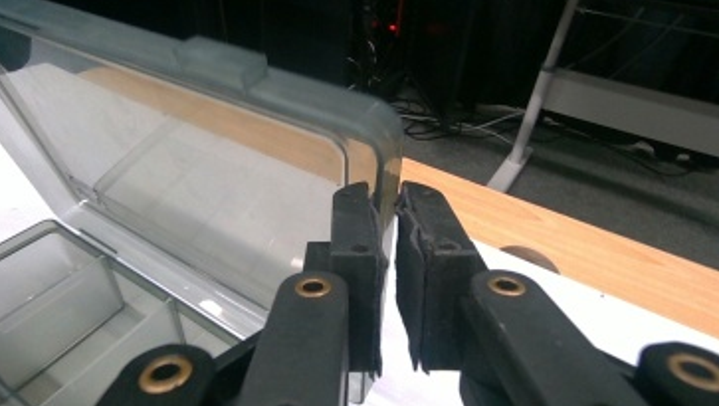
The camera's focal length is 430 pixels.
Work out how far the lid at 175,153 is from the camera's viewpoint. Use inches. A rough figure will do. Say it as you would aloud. six inches
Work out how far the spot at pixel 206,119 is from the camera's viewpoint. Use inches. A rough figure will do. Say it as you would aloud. five inches
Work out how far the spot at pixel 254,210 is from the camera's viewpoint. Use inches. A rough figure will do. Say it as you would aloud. six inches
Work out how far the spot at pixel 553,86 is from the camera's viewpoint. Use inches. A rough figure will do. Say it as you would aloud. fifty-six inches
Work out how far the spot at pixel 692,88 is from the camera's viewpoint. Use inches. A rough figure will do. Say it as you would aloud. sixty inches
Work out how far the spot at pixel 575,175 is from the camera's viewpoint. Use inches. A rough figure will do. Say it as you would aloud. sixty-four inches
